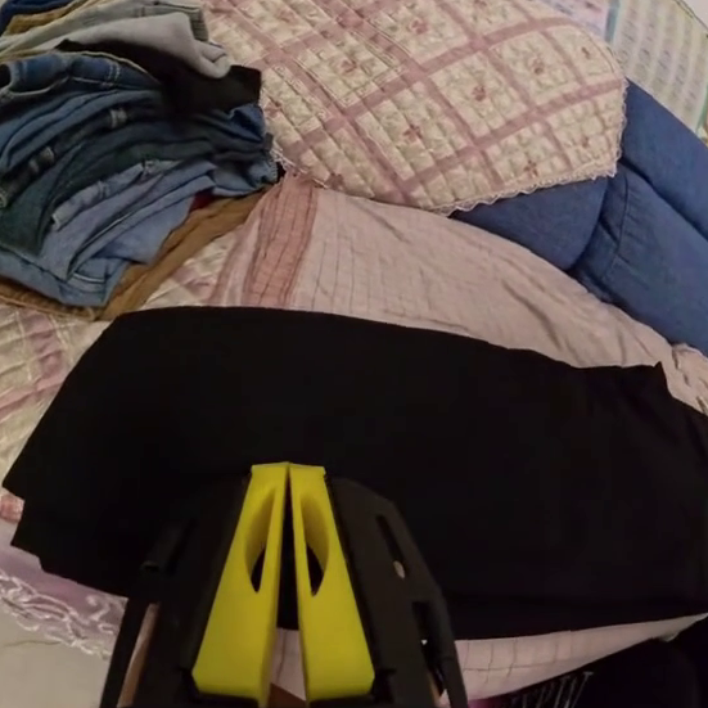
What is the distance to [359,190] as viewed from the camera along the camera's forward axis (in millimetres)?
1726

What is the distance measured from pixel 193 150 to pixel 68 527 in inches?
43.58

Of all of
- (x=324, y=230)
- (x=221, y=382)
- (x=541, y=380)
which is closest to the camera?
(x=221, y=382)

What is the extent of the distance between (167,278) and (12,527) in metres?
0.755

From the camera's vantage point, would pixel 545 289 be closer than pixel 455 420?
No

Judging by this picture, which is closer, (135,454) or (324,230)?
(135,454)

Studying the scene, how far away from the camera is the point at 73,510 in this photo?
371 millimetres

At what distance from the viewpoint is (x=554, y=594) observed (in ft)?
1.590

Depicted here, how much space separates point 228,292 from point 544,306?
118.1 centimetres

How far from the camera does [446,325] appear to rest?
102.0 centimetres

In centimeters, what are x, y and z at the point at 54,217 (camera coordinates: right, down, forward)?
(-62.5, -36.2, 62.7)

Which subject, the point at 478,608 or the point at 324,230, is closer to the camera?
the point at 478,608

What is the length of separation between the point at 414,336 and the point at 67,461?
2.411ft

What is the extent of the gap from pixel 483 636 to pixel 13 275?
1.224 meters

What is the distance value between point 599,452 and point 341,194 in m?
1.468

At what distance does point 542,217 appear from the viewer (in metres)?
1.769

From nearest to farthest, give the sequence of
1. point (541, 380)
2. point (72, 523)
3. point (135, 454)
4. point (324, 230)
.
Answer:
1. point (72, 523)
2. point (135, 454)
3. point (541, 380)
4. point (324, 230)

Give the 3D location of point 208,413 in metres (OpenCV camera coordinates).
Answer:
(-0.238, 0.089, 0.559)

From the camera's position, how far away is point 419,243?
1469 mm

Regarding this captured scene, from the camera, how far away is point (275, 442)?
54.8 centimetres

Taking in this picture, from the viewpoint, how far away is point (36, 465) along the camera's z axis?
0.393m

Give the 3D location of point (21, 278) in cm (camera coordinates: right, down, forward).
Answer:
(-75.7, -25.2, 64.2)

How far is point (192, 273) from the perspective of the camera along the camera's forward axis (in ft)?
3.178
